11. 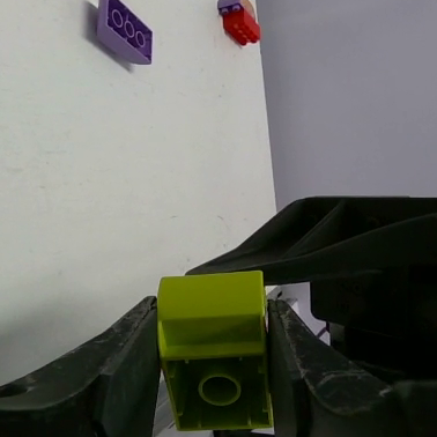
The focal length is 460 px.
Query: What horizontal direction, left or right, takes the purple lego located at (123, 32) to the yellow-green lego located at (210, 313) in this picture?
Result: right
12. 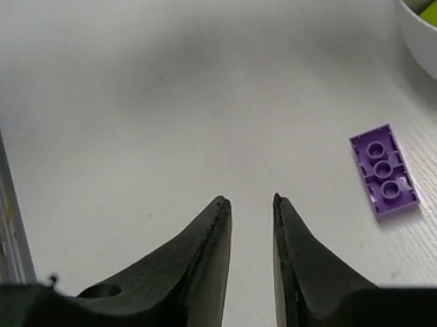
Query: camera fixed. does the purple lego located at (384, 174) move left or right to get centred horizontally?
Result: left
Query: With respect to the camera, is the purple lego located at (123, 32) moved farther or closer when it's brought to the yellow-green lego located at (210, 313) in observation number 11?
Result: closer
